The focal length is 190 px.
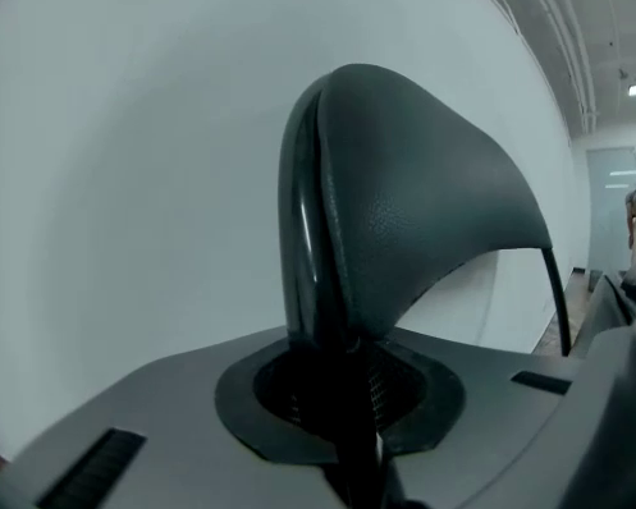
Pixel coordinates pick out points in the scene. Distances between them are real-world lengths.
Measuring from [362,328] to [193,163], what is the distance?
0.155 m

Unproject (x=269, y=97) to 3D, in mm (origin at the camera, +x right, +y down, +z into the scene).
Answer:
(-42, -126, 125)

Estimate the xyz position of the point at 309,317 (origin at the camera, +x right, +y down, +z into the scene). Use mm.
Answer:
(-4, 29, 88)

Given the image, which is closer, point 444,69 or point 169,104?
point 169,104

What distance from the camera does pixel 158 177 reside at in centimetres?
11.3

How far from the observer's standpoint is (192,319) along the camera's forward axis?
0.141 m

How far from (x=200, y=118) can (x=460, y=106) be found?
12.95 inches

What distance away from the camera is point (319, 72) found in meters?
0.131

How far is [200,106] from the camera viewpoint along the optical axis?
0.110 meters

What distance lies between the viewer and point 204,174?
0.124m

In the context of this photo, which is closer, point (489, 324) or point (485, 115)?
point (485, 115)

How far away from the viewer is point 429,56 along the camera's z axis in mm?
163

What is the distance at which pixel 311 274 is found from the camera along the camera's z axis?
86mm

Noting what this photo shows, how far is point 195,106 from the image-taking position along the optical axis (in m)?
0.109

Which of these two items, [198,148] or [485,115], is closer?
[198,148]

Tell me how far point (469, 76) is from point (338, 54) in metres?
0.268

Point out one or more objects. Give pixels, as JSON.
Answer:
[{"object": "padded backrest", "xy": [422, 223]}]

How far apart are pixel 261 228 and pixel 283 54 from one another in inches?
6.27
